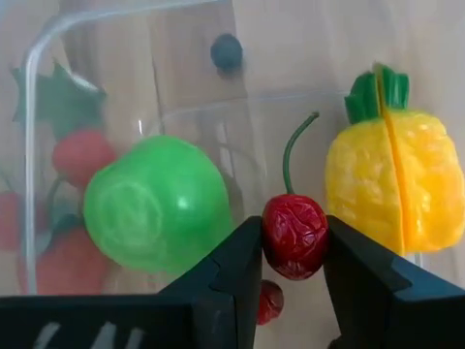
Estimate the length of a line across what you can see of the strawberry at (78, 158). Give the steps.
Real span ≈ 2.7 cm
Edge pixels: (62, 175), (102, 135)
Apparent span = √((102 − 62)² + (175 − 135)²) = 57 px
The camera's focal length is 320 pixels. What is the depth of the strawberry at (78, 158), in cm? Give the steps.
Distance = focal length × real span ÷ apparent span = 320 × 2.7 ÷ 57 = 15.2 cm
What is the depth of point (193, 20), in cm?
15.7
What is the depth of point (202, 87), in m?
0.153
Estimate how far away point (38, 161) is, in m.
0.152
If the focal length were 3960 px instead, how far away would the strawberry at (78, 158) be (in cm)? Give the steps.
Distance = focal length × real span ÷ apparent span = 3960 × 2.7 ÷ 57 = 187.6 cm
